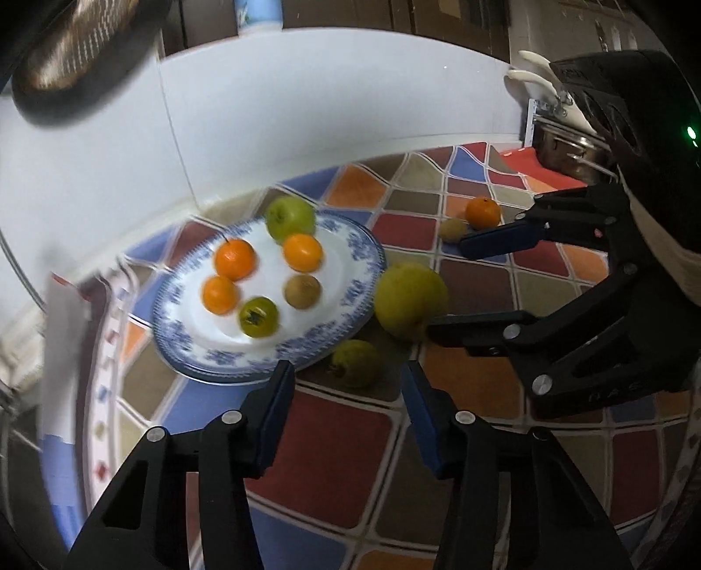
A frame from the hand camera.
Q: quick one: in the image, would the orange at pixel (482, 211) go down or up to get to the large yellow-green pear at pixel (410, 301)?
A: Down.
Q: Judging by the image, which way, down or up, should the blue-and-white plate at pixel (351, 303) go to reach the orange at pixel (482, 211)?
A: Up.
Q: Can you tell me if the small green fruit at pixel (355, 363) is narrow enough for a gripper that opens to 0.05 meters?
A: Yes.
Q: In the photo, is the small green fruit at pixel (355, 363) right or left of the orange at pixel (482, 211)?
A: Left.
